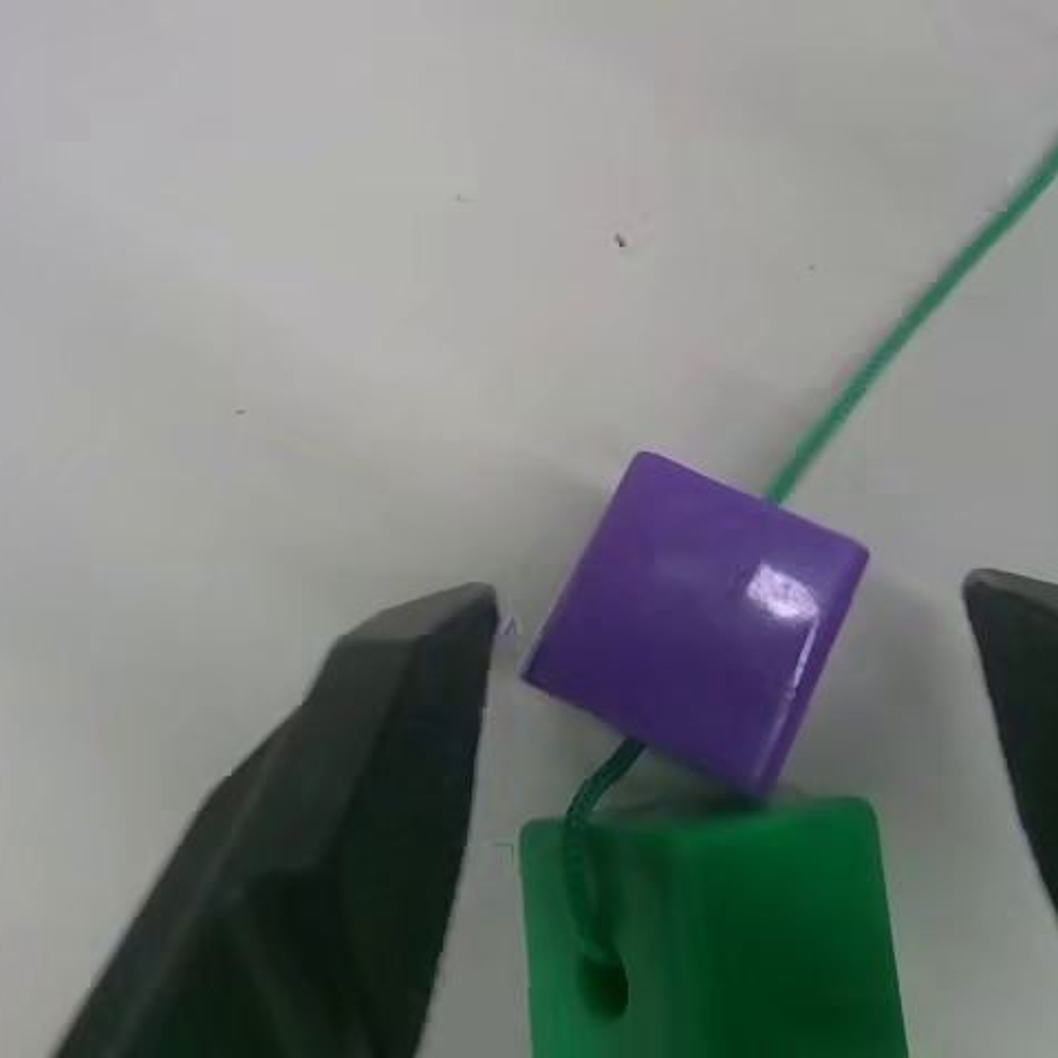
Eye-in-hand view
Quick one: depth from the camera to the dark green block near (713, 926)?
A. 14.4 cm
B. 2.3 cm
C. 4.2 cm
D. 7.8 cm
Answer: D. 7.8 cm
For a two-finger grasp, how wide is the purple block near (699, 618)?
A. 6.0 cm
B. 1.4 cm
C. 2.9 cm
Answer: C. 2.9 cm
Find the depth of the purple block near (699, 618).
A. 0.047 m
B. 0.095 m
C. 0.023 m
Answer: B. 0.095 m
